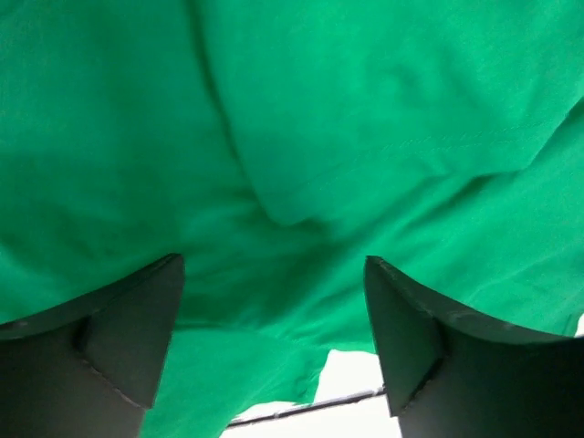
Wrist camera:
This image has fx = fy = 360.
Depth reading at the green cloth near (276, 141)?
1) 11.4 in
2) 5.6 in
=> 2
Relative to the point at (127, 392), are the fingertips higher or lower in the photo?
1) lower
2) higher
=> 2
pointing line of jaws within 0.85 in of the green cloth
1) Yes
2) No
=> 2
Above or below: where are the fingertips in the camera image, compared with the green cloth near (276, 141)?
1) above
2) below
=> 2
